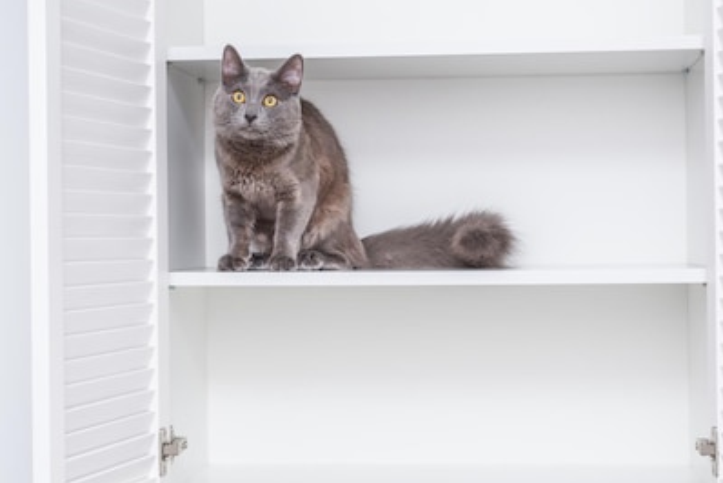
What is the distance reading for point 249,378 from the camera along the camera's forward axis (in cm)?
185

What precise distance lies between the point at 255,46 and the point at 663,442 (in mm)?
960

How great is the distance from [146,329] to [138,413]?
0.12 m

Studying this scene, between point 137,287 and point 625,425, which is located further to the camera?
point 625,425

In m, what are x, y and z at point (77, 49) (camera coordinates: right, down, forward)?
(-0.36, -0.24, 1.32)

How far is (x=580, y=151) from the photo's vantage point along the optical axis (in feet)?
5.93

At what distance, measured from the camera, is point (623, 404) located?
71.0 inches

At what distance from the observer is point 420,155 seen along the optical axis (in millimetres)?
1836

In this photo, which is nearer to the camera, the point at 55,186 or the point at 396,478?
the point at 55,186

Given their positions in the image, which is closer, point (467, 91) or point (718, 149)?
point (718, 149)

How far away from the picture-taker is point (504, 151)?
182cm

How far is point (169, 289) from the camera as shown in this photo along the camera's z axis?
5.23 ft

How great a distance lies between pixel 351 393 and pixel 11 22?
2.74 feet

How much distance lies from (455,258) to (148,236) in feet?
1.61

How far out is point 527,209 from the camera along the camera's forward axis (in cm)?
182

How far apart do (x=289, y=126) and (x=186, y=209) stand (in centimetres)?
26

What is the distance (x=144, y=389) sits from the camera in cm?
150

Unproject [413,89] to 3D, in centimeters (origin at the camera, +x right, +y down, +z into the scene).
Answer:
(9, -27, 184)

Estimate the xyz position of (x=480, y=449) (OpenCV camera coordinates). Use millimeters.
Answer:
(207, 361, 1819)

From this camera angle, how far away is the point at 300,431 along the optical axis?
1845mm

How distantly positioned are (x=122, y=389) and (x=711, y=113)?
2.96 feet
